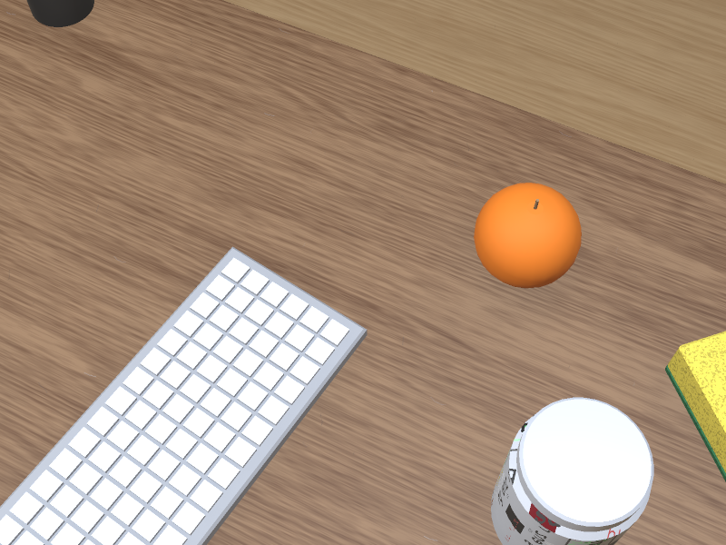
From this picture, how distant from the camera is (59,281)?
0.750 metres

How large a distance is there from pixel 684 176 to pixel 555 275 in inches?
7.15

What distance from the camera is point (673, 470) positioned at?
0.675m

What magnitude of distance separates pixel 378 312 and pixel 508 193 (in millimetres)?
136

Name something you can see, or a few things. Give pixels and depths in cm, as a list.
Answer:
- jar [573,477]: 55.2 cm

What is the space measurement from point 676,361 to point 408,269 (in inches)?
8.46

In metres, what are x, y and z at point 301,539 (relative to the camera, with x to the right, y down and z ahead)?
(-0.042, 0.183, 0.648)

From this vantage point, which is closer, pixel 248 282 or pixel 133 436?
pixel 133 436

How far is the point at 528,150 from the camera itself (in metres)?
0.819

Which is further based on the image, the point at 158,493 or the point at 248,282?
the point at 248,282

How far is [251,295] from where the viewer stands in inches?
28.68

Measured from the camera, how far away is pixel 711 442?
0.674 metres

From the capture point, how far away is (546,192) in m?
0.709

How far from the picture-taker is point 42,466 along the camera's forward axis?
659mm

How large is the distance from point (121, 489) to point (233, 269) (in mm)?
186

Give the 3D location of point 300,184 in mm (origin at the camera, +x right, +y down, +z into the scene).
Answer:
(-53, -74, 799)

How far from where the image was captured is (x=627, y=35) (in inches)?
77.14

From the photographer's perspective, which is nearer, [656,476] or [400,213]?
[656,476]
